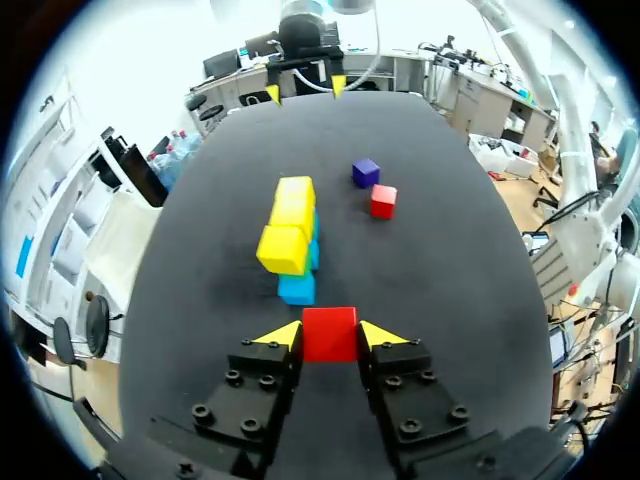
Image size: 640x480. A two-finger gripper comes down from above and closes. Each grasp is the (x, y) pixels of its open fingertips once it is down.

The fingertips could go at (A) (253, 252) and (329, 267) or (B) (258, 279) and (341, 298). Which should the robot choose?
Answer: A

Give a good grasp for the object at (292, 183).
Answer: [[258, 236], [336, 229]]

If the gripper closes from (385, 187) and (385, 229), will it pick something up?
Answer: Yes

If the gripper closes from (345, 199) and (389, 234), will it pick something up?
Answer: No

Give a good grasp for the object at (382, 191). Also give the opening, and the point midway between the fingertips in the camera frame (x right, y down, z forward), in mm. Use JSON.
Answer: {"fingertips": [[363, 202], [400, 209]], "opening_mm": 52, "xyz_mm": [72, -53, 281]}

